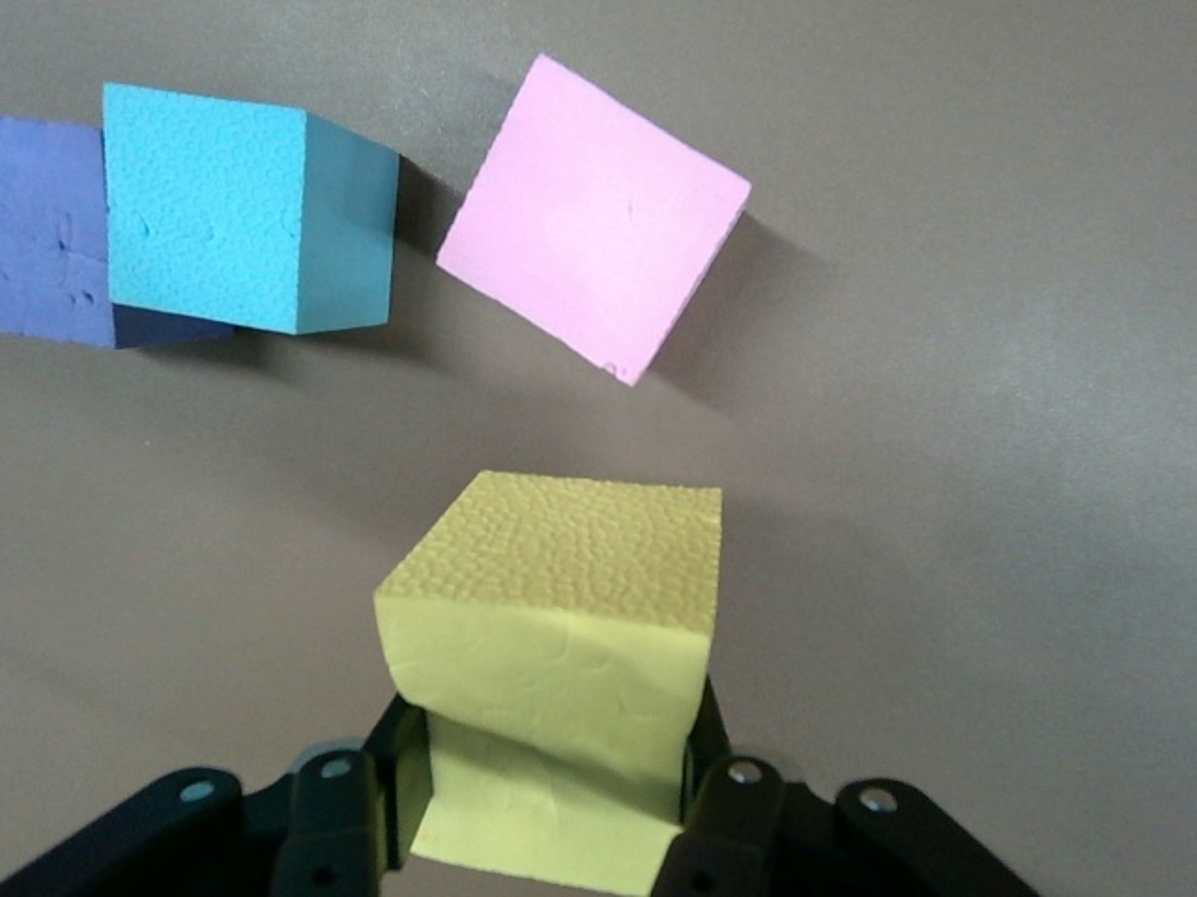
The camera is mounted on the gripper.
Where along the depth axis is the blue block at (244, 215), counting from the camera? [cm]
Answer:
19.7
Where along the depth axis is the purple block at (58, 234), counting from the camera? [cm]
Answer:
20.8
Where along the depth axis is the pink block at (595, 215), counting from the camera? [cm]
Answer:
18.7
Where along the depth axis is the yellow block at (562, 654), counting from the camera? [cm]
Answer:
12.5
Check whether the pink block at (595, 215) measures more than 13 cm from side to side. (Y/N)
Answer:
N.
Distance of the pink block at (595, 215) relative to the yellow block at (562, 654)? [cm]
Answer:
11.5
